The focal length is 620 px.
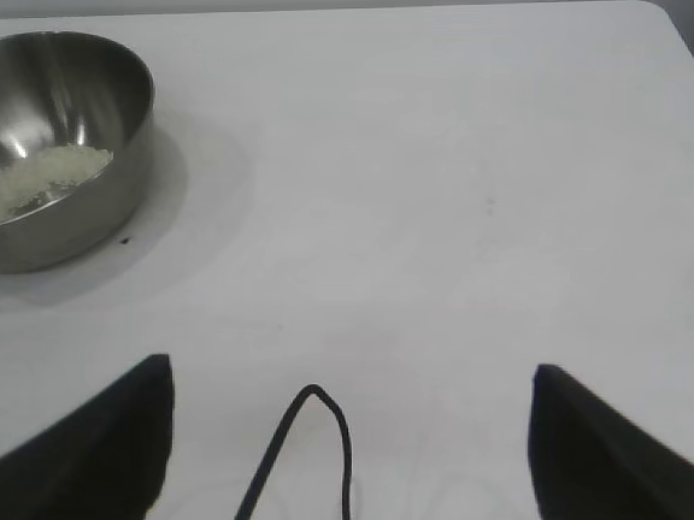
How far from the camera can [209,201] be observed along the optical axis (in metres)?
0.459

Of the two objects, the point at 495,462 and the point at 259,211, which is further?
the point at 259,211

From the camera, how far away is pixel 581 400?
0.106 meters

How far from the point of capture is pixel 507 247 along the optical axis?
0.409 meters

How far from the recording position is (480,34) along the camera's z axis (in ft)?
1.892

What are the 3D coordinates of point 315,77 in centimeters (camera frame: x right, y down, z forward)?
(-2.9, -16.4, 55.2)

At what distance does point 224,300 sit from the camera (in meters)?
0.397

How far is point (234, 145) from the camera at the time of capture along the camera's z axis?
49.9 cm

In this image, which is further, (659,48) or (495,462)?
(659,48)

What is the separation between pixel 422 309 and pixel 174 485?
0.168m

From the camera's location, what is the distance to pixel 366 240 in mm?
422

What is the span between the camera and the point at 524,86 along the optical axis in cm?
52.1

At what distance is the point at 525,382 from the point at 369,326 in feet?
0.312

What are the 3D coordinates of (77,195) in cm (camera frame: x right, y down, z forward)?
(-16.0, -3.8, 37.3)

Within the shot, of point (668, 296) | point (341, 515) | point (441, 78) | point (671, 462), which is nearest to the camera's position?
point (671, 462)

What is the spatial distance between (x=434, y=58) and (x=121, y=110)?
274mm

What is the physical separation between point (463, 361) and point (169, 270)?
7.96 inches

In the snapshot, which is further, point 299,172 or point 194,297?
point 299,172

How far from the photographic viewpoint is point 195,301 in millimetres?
399

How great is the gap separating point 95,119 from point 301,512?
1.112 feet

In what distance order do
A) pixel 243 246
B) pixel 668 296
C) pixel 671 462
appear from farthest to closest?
pixel 243 246 > pixel 668 296 > pixel 671 462

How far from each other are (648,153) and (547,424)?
0.407 m

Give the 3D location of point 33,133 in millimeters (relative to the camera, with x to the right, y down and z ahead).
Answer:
(-243, -99, 486)
